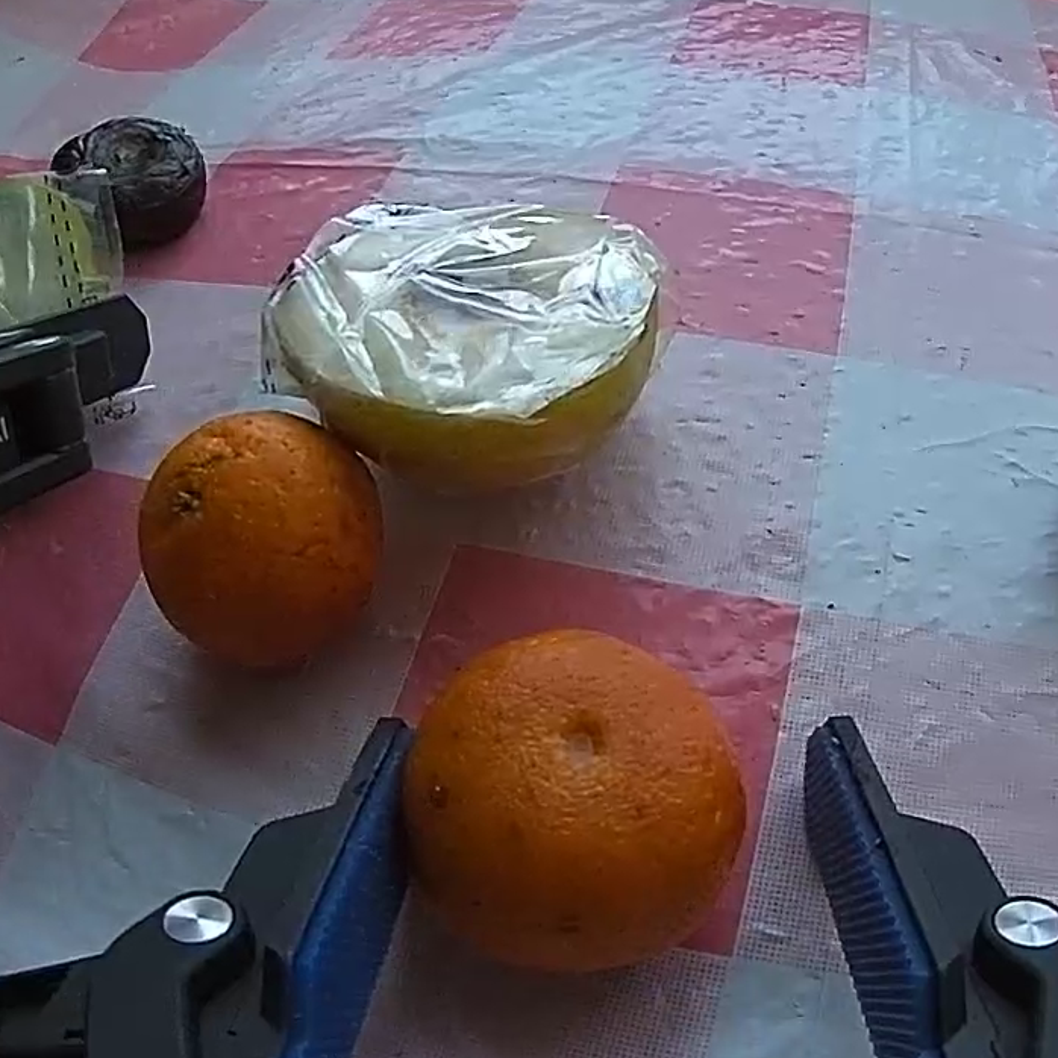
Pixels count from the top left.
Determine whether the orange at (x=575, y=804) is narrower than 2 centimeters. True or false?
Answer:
False
